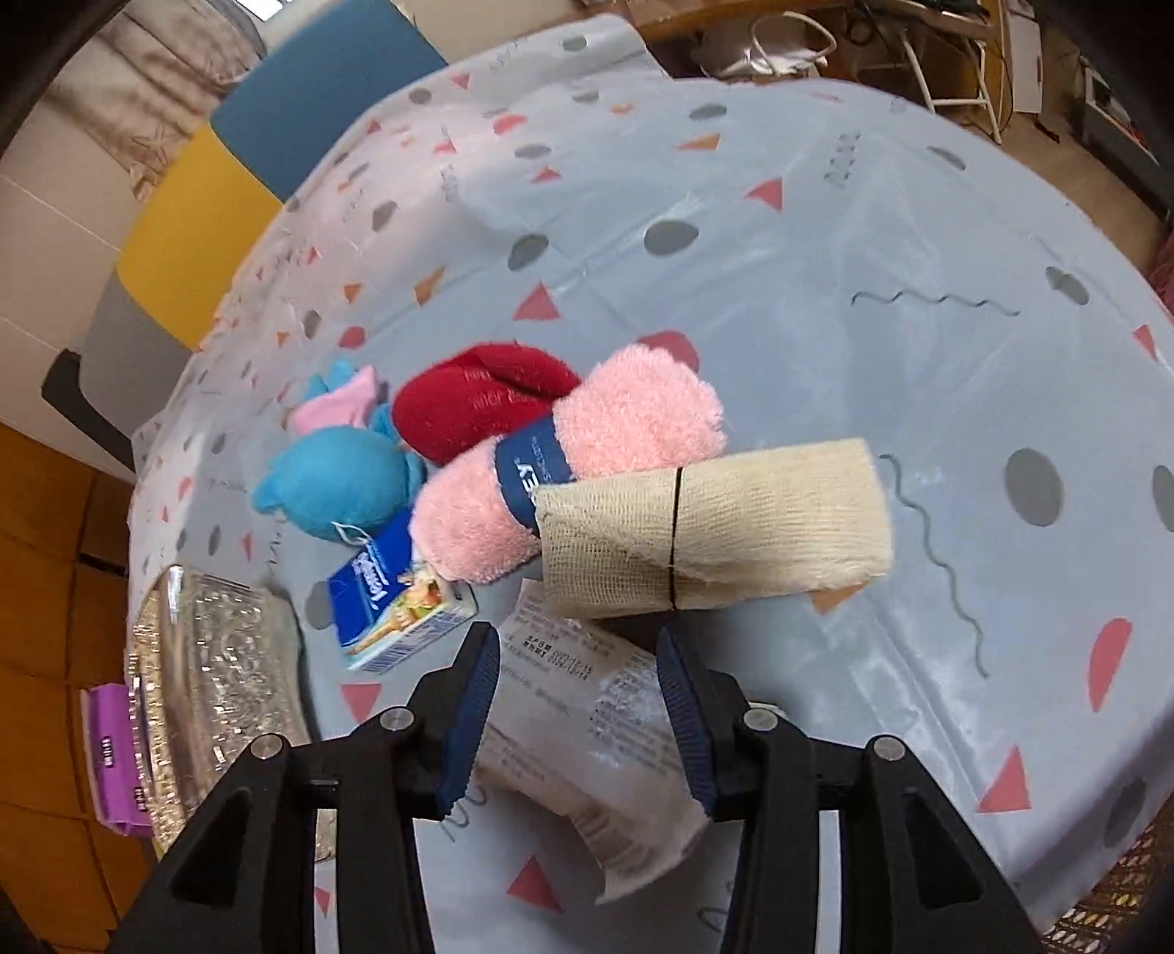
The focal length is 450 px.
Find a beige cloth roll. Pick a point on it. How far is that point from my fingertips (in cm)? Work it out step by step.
Where the fingertips would meet: at (580, 636), depth ≈ 12.9 cm
Beige cloth roll: at (716, 540), depth ≈ 11.6 cm
Forward = object depth − fingertip depth = 11.6 − 12.9 = -1.3 cm
Right of the fingertips ≈ 3.6 cm
Down from the fingertips ≈ -2.9 cm
Total distance = √(forward² + right² + down²) = √((-1.3)² + 3.6² + (-2.9)²) = 4.8 cm
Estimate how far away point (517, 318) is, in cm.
23.7
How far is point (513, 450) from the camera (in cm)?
16.3
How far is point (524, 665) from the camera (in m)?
0.155
